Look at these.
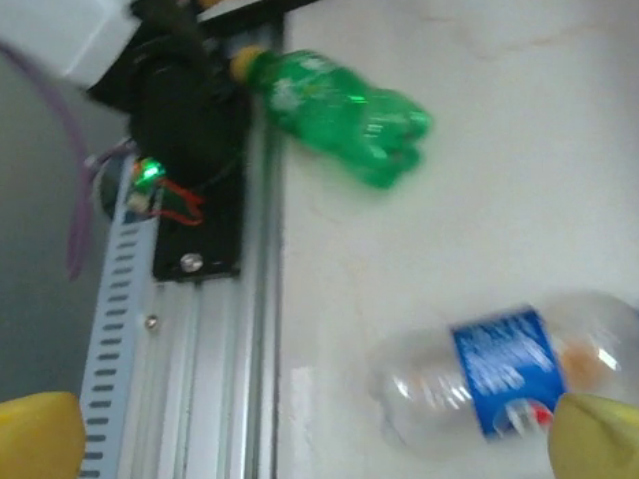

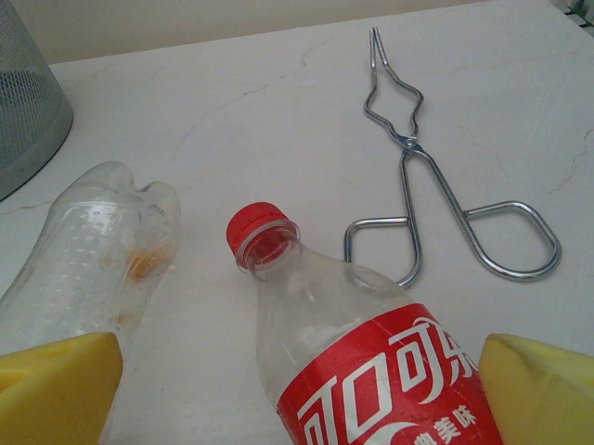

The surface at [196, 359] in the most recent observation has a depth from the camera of 0.170 metres.
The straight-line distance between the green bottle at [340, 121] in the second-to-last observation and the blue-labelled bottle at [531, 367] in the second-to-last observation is 0.185 metres.
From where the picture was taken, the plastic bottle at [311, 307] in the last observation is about 0.124 metres away.
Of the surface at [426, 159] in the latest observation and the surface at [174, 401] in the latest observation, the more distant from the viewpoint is the surface at [426, 159] in the latest observation.
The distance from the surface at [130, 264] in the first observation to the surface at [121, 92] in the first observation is 0.152 metres.
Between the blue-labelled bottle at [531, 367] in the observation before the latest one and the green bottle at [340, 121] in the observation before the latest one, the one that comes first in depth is the blue-labelled bottle.
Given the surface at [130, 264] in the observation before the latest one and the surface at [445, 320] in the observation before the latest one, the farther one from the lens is the surface at [130, 264] in the observation before the latest one.
